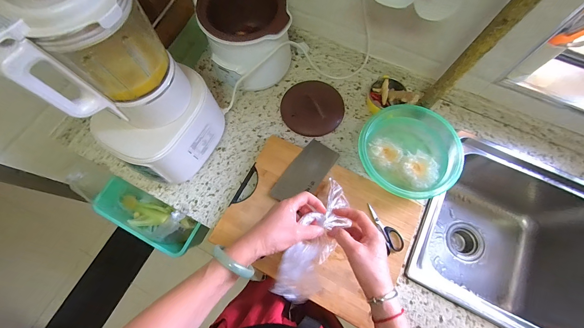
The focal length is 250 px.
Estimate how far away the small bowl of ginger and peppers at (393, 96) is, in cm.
65.5
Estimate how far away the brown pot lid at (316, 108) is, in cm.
67.3
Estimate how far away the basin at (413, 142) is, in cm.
61.0
